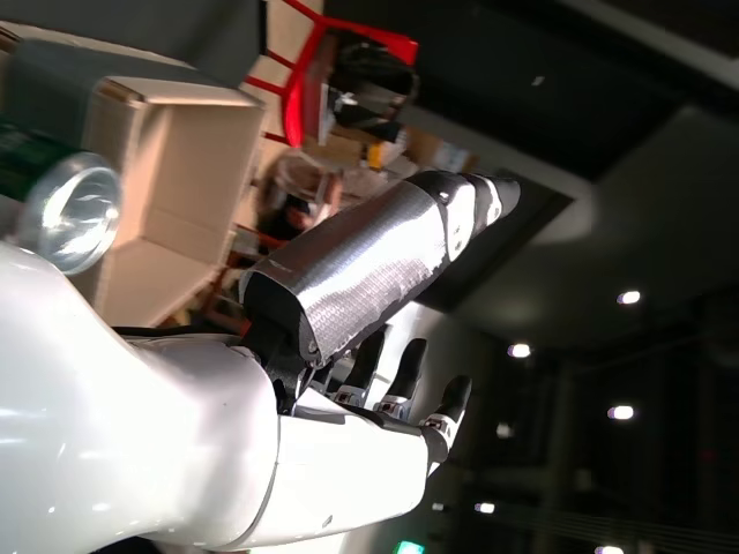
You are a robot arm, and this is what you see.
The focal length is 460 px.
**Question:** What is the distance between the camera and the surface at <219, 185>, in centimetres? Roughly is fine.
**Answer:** 45

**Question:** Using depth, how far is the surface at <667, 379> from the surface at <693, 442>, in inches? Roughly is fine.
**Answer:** 23

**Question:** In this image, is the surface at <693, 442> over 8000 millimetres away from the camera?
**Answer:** Nope.

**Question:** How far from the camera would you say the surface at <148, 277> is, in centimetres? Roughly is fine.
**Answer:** 42

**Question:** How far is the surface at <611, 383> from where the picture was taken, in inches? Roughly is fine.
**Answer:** 171

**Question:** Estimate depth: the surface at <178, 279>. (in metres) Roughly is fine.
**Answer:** 0.44

